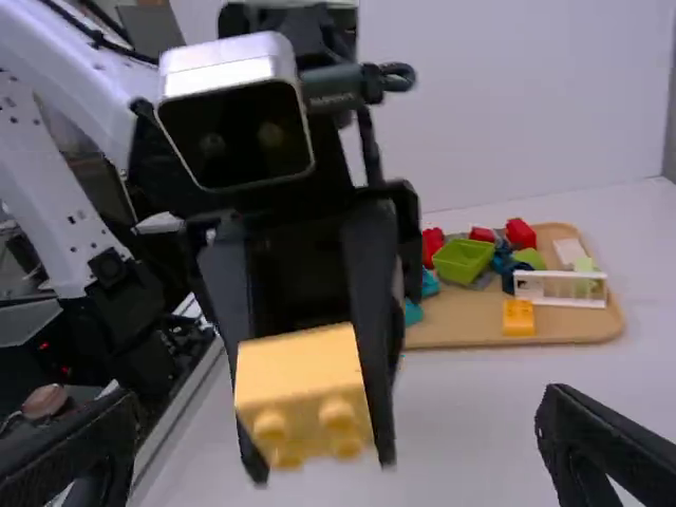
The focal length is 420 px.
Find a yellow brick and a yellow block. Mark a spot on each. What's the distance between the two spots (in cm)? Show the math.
Yellow brick: at (518, 318), depth: about 46.1 cm
Yellow block: at (303, 396), depth: about 9.7 cm
Difference in the image plane: about 21.1 cm
Depth difference = 46.1 - 9.7 = 36.4 cm
Straight-line distance = sqrt(difference in the image plane^2 + depth difference^2) = sqrt(21.1^2 + 36.4^2) = 42.1 cm
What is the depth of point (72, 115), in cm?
26.3
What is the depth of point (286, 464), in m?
0.100
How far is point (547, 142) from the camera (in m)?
0.719
